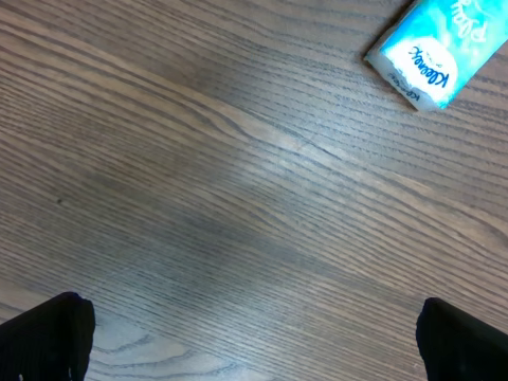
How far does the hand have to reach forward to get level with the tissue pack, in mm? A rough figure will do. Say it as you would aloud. one hundred thirty-three millimetres
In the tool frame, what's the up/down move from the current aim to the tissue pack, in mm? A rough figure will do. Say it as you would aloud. up sixty-two millimetres
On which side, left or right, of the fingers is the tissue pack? right
